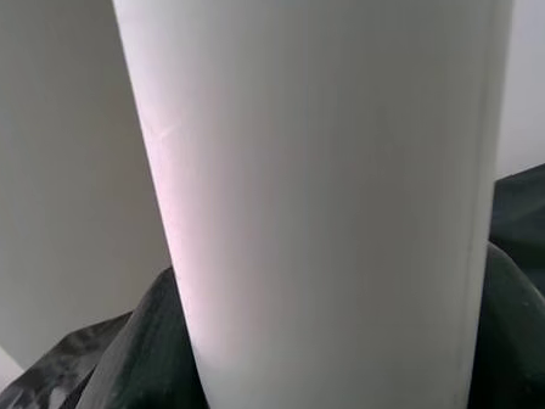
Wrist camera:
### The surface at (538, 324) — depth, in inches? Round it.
Approximately 2 in.

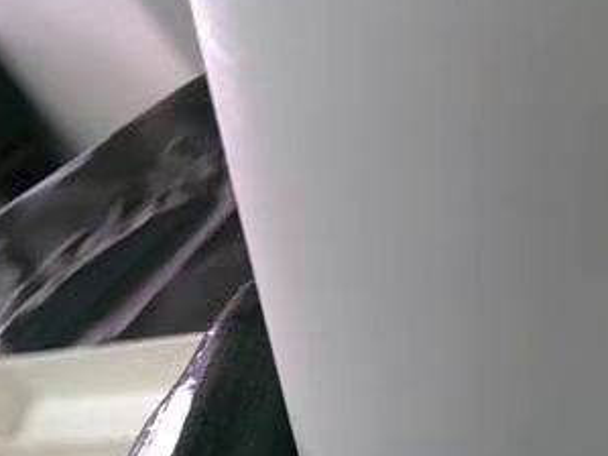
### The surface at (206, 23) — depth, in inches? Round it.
Approximately 2 in.

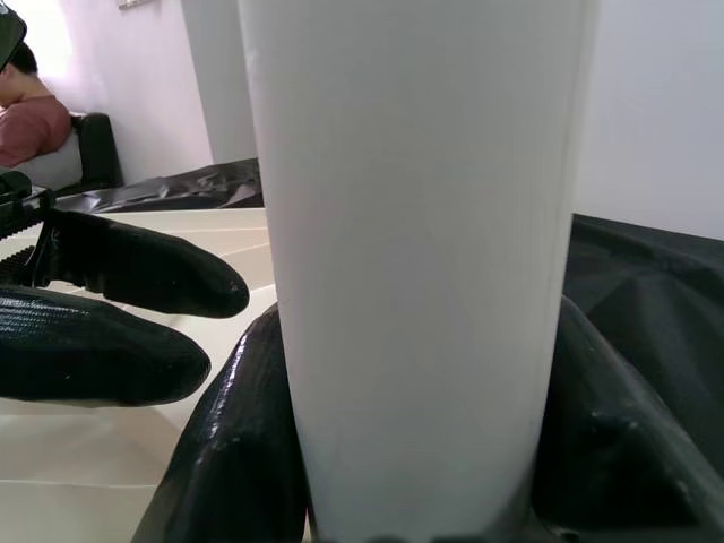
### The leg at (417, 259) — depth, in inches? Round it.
Approximately 2 in.

